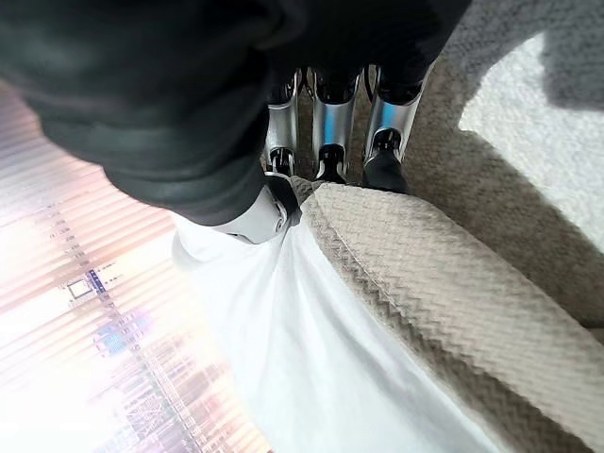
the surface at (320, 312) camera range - 12 cm.
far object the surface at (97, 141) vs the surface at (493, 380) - The surface at (493, 380).
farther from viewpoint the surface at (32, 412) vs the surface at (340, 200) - The surface at (32, 412).
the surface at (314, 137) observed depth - 14 cm.
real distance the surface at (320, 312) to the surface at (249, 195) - 6 cm.
